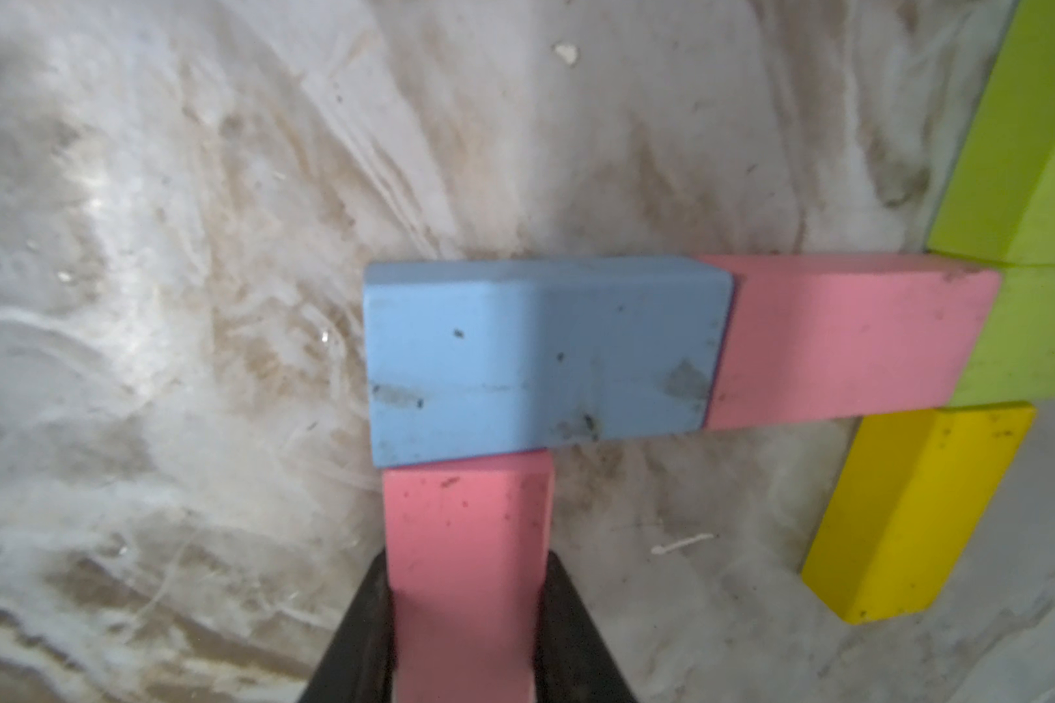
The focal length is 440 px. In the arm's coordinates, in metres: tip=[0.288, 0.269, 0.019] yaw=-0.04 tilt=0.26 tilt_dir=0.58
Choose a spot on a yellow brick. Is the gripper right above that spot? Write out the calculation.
Yellow brick: pixel (929, 459)
Spot straight below the gripper: (469, 576)
Error right in the image ≈ 0.105 m
Error up in the image ≈ 0.020 m
Image right, in the arm's axes = (cos(yaw), sin(yaw)) = (cos(-0.04), sin(-0.04)) = (0.999, -0.040)
Image up, in the arm's axes = (-sin(yaw), cos(yaw)) = (0.040, 0.999)
Move = error right · image right + error up · image up = 0.105 · (0.999, -0.040) + 0.020 · (0.040, 0.999) = (0.106, 0.016) m
New position = tip + move = (0.288, 0.269) + (0.106, 0.016) = (0.394, 0.285) m
Distance to move = √(0.106² + 0.016²) = 0.107 m
Lined up (within 0.02 m)? 0.107 ≥ 0.02, so no
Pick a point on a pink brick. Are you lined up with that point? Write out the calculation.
Pink brick: pixel (465, 511)
Spot straight below the gripper: (469, 576)
Error right in the image ≈ -0.004 m
Error up in the image ≈ 0.027 m
Image right, in the arm's axes = (cos(yaw), sin(yaw)) = (cos(-0.04), sin(-0.04)) = (0.999, -0.040)
Image up, in the arm's axes = (-sin(yaw), cos(yaw)) = (0.040, 0.999)
Move = error right · image right + error up · image up = -0.004 · (0.999, -0.040) + 0.027 · (0.040, 0.999) = (-0.003, 0.027) m
New position = tip + move = (0.288, 0.269) + (-0.003, 0.027) = (0.285, 0.296) m
Distance to move = √((-0.003)² + 0.027²) = 0.027 m
Lined up (within 0.02 m)? 0.027 ≥ 0.02, so no
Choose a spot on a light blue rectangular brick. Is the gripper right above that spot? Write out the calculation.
Light blue rectangular brick: pixel (521, 353)
Spot straight below the gripper: (469, 576)
Error right in the image ≈ 0.005 m
Error up in the image ≈ 0.052 m
Image right, in the arm's axes = (cos(yaw), sin(yaw)) = (cos(-0.04), sin(-0.04)) = (0.999, -0.040)
Image up, in the arm's axes = (-sin(yaw), cos(yaw)) = (0.040, 0.999)
Move = error right · image right + error up · image up = 0.005 · (0.999, -0.040) + 0.052 · (0.040, 0.999) = (0.007, 0.052) m
New position = tip + move = (0.288, 0.269) + (0.007, 0.052) = (0.295, 0.321) m
Distance to move = √(0.007² + 0.052²) = 0.052 m
Lined up (within 0.02 m)? 0.052 ≥ 0.02, so no
